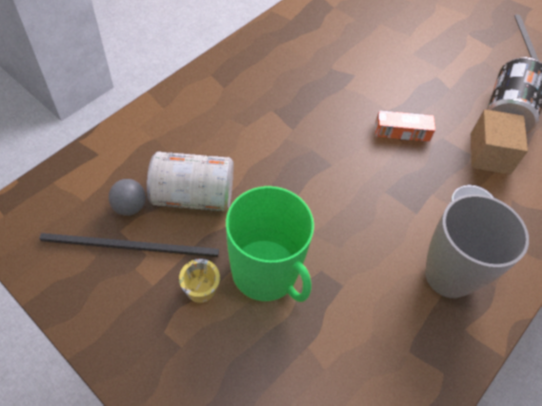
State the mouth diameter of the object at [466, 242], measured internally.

0.088m

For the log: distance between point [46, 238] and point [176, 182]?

0.194m

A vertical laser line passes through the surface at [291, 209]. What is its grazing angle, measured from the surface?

2°

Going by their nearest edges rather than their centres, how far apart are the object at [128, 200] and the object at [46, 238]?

0.035m

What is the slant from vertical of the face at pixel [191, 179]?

59°

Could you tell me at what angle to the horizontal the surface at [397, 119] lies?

0°

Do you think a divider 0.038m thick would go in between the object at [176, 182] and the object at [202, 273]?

Yes

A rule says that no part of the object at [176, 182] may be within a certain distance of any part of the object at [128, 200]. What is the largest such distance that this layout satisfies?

0.007m

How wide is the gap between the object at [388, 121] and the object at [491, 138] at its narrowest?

0.062m

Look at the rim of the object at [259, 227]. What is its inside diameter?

0.095m

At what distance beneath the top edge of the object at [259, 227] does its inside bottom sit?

0.120m

